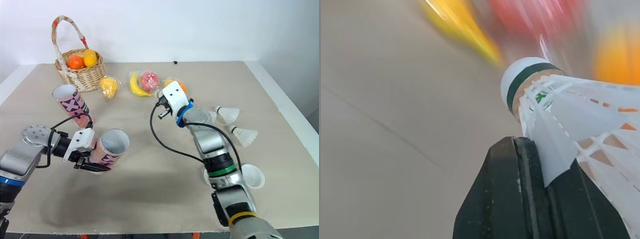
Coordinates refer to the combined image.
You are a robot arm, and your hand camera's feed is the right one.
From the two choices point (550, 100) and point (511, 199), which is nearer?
point (511, 199)

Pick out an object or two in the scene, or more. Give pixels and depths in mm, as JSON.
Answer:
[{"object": "white feathered shuttlecock", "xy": [618, 142], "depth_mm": 104}]

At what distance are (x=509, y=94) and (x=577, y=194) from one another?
0.187 feet

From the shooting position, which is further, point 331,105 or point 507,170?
point 331,105

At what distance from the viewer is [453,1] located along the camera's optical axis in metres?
0.241

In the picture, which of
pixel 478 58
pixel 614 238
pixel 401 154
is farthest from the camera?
pixel 478 58

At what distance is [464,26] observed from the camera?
0.228 m

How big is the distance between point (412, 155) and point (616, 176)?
0.103 meters

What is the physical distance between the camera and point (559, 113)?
0.308 ft

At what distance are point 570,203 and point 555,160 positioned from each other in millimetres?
12

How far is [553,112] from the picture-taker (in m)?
0.094

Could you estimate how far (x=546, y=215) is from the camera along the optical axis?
0.199ft

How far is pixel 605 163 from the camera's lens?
111 mm

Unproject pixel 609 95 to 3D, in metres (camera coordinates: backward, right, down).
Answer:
(-0.096, 0.040, -0.007)

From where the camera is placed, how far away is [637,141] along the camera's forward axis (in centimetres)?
10.4

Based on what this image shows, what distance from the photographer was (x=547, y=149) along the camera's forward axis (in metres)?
0.077

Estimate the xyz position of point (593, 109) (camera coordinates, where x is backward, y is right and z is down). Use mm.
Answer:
(-92, 34, -3)

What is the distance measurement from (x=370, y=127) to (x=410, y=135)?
2.2 centimetres
